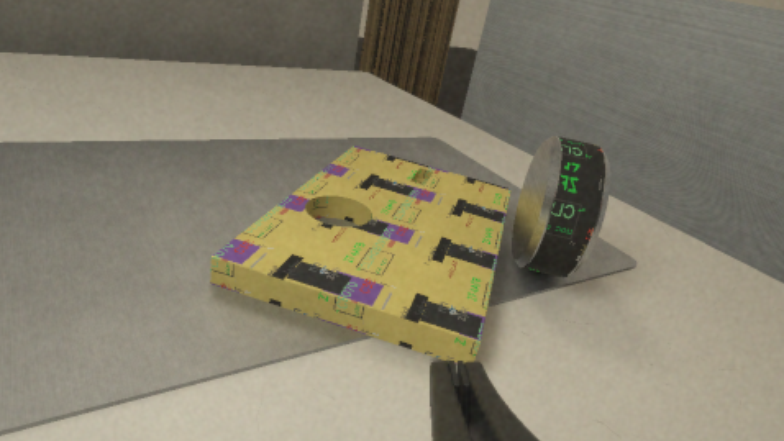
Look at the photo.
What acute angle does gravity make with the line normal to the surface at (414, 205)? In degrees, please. 0°
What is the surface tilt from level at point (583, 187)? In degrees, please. 50°
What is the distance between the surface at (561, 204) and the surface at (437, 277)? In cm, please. 8.0 cm
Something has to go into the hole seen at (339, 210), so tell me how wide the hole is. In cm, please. 4.2 cm
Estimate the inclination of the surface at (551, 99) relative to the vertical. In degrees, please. 0°
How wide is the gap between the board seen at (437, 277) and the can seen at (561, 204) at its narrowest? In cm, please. 0.6 cm
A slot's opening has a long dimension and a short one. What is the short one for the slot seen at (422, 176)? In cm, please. 1.2 cm
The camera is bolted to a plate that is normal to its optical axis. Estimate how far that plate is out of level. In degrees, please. 64°
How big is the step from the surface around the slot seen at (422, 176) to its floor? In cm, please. 0.8 cm
